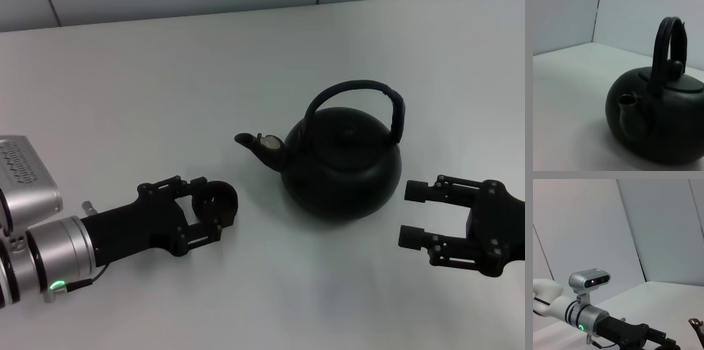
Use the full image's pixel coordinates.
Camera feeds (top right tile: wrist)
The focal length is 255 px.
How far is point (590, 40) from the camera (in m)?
0.83
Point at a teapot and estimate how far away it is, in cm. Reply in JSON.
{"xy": [668, 121], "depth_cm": 25.0}
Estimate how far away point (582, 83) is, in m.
0.48
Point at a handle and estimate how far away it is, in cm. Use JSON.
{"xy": [663, 53], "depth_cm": 25.3}
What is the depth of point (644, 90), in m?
0.27
